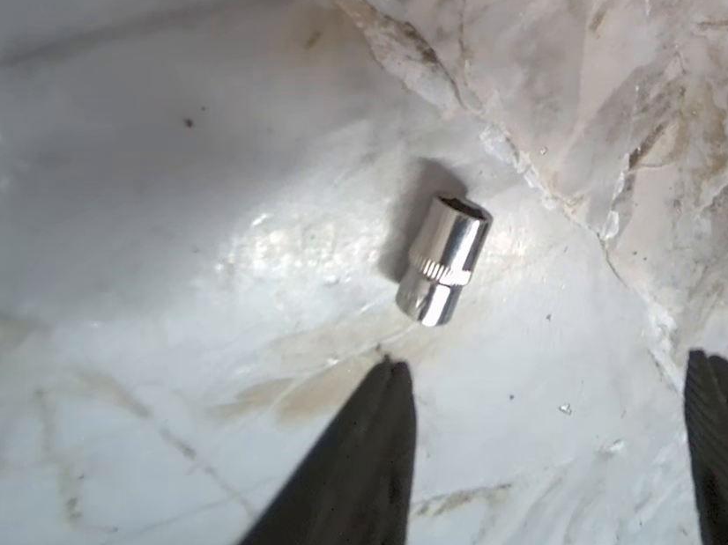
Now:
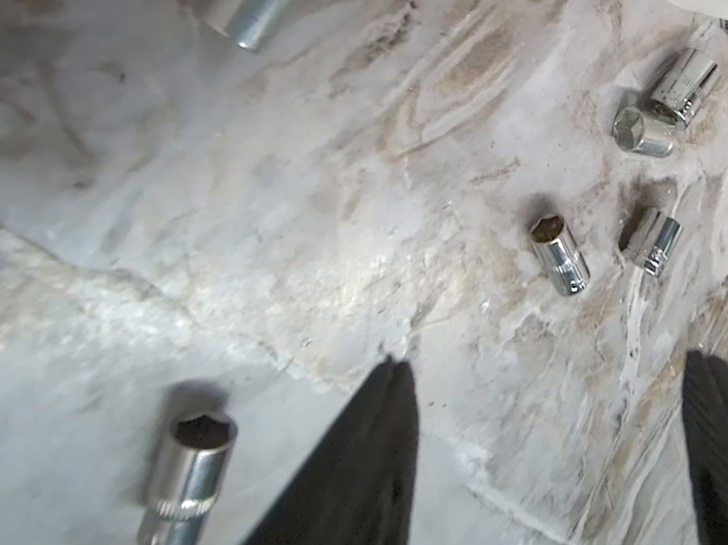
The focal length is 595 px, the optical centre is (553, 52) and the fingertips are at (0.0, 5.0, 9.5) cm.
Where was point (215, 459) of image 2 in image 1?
[477, 232]
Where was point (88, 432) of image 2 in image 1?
[362, 186]
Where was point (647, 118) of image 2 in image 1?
out of view
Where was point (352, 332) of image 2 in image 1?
[582, 153]
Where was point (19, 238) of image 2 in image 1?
out of view
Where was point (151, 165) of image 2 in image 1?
out of view
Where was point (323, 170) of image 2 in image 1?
out of view
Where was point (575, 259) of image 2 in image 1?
out of view
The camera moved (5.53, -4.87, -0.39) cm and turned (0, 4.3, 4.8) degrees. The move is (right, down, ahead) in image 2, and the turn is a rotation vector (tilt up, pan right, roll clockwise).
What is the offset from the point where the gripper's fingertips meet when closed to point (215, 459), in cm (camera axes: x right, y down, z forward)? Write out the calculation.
Same point in image 1: (477, 232)
Lens distortion: small
Corrected for the turn = (477, 232) rotated by (0, -4.3, -4.8) degrees = (447, 242)
Shift in x = 447 - 215 = 232 px
Pixels from centre = 447 - 553 = -106 px
Depth = (focal length * move right - pixels from centre * move ahead) / shift = (595 * 5.53 - (-106) * (-0.39)) / 232 = (3290.35 - 41.34) / 232 = 3249.01 / 232 = 14.0 cm
Right of the camera ≈ -8.0 cm
Down from the camera ≈ 9.0 cm
Offset = (right, down, depth) - fingertips = (-8.0, 9.0, 14.0) - (0.0, 5.0, 9.5) = (-8.0, 4.0, 4.5) cm
If I closed now, would that point be between the fingertips? no
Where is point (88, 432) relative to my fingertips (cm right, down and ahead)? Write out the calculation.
Same point in image 1: (362, 186)
Lens distortion: small
Corrected for the turn = (362, 186) rotated by (0, -4.3, -4.8) degrees = (324, 207)
Shift in x = 324 - 88 = 236 px
Pixels from centre = 324 - 553 = -229 px
Depth = (focal length * move right - pixels from centre * move ahead) / shift = (595 * 5.53 - (-229) * (-0.39)) / 236 = (3290.35 - 89.31) / 236 = 3201.04 / 236 = 13.6 cm
Right of the camera ≈ -10.7 cm
Down from the camera ≈ 8.1 cm
Offset = (right, down, depth) - fingertips = (-10.7, 8.1, 13.6) - (0.0, 5.0, 9.5) = (-10.7, 3.1, 4.1) cm
If I closed now, would that point be between the fingertips? no
